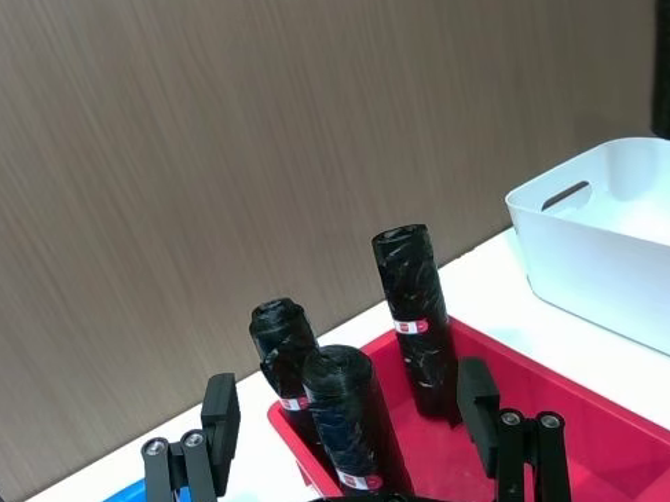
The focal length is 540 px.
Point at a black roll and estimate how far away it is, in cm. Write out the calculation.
Position in the image: (355, 429)
Edge pixels: (320, 435), (387, 413)
Size in the image = √((387 − 320)² + (435 − 413)²) = 71 px
Actual size ≈ 4.0 cm
Distance from the camera = focal length × actual size ÷ size in the image = 540 × 4.0 ÷ 71 = 30.4 cm
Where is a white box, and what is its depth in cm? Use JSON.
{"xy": [648, 246], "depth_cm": 41.1}
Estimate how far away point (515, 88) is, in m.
0.702
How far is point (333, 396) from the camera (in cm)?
28.9
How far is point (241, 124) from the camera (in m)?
0.551
